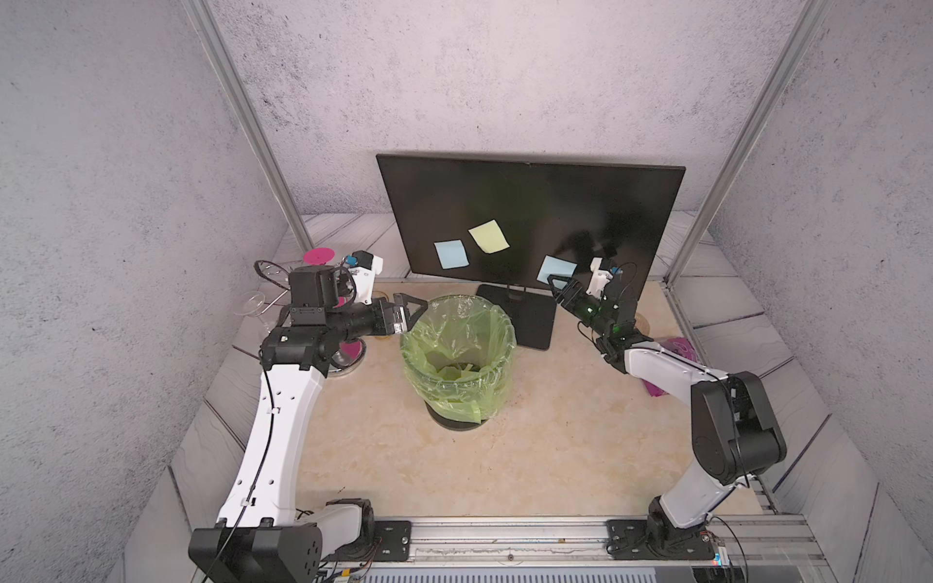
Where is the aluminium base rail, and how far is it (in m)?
(795, 538), 0.758 m
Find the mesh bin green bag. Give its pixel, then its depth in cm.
(457, 349), 89.2 cm
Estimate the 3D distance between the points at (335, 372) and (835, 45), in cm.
130.2
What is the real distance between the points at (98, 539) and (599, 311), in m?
0.882
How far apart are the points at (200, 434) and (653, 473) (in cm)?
95.6
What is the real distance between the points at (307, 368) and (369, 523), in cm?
37.9
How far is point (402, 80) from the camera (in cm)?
82.2
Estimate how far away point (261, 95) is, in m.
0.837
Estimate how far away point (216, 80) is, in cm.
78.0
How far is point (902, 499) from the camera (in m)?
0.591
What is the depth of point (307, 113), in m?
0.871
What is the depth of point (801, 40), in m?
0.739
